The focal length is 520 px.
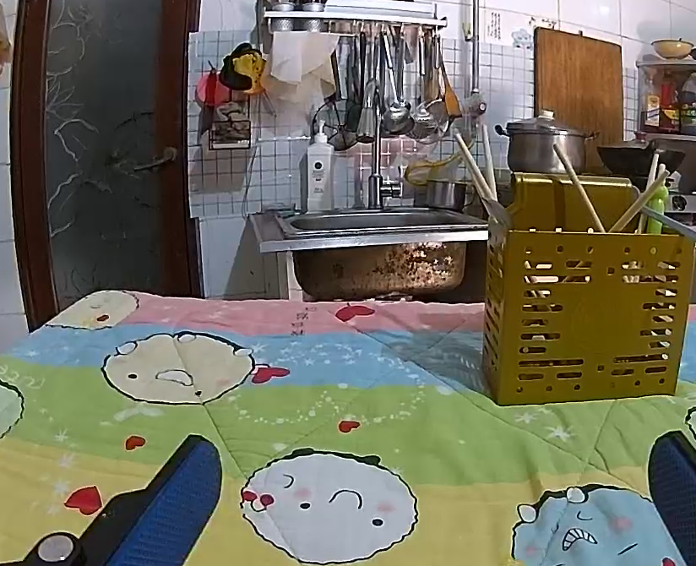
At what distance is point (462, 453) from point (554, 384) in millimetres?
105

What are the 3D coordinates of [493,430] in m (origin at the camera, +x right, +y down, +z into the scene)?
(0.094, 0.097, 0.323)

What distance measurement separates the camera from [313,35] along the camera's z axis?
56.70 inches

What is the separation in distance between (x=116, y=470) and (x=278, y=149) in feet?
4.766

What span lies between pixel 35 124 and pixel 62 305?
0.607m

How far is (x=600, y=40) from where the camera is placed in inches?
69.38

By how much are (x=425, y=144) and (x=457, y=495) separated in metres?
1.538

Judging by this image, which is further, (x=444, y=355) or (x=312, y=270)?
(x=312, y=270)

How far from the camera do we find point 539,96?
5.761 ft

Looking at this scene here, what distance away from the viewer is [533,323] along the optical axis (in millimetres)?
352

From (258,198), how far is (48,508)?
1473 millimetres

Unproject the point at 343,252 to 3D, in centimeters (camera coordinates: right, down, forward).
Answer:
(-1.2, -7.3, 123.6)

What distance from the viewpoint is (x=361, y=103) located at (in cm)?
158.3

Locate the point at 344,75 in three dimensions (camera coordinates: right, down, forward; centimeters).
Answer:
(-2.7, -65.4, 156.7)

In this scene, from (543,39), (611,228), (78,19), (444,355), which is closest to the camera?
(611,228)

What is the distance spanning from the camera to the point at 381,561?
8.55 inches

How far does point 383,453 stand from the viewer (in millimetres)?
307

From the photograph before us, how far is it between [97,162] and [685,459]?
5.751 feet

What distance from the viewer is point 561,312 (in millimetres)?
346

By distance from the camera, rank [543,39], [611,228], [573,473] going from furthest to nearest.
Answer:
[543,39], [611,228], [573,473]

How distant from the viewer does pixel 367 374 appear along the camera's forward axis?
41.2 centimetres

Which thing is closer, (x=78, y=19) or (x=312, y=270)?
(x=312, y=270)

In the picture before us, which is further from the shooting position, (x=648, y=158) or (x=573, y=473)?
(x=648, y=158)
